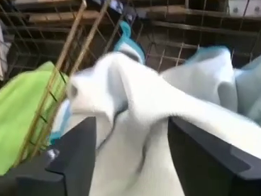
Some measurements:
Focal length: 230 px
Along the tool axis, the green towel seen at (7, 126) sits beyond the tool tip by 0.182 m.
The green towel seen at (7, 126) is positioned to the gripper's left.
